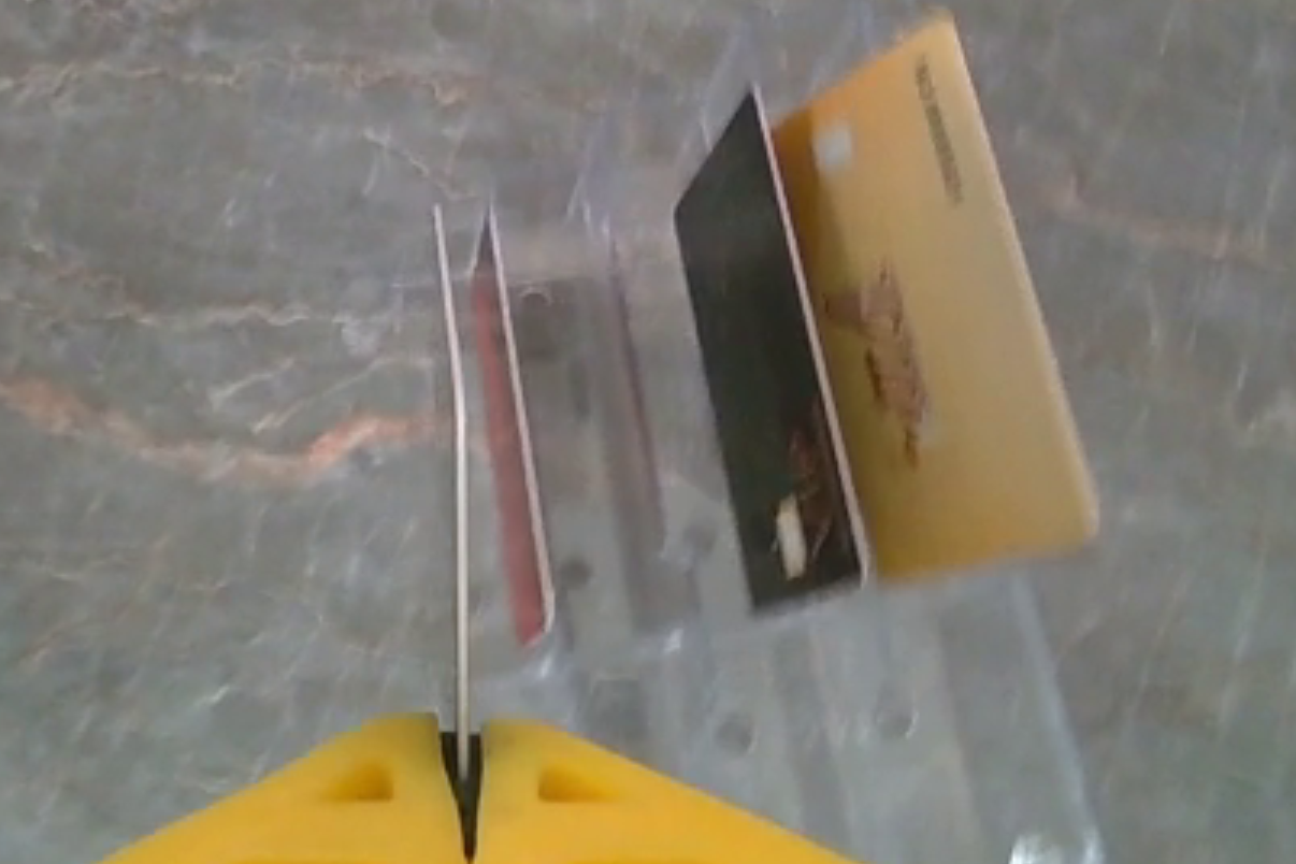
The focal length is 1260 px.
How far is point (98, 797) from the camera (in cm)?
28.6
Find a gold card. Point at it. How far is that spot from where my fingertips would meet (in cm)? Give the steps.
Where the fingertips would meet: at (482, 782), depth: about 9.3 cm
Gold card: at (955, 423), depth: about 19.9 cm
Ahead = object depth - fingertip depth = 19.9 - 9.3 = 10.6 cm
Right of the fingertips: about 7.6 cm
Down from the fingertips: about -1.7 cm
Distance = sqrt(ahead^2 + right^2 + down^2) = sqrt(10.6^2 + 7.6^2 + (-1.7)^2) = 13.2 cm
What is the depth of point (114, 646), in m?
0.297
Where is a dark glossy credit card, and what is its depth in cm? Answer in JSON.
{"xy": [762, 353], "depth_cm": 22.5}
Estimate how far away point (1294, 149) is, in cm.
30.6
